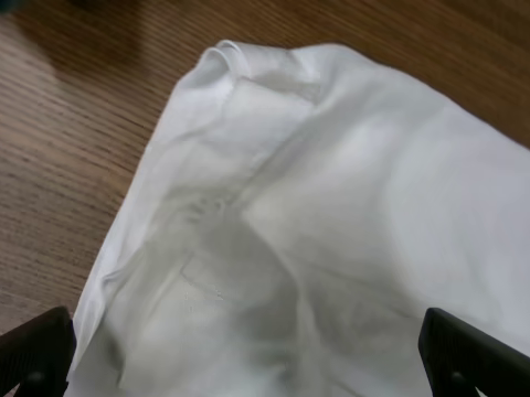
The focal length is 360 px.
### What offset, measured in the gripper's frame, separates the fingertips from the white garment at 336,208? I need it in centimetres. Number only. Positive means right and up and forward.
[+3.8, +0.1, +6.5]

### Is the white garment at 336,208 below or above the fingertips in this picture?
above

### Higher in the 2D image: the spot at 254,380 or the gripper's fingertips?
the gripper's fingertips

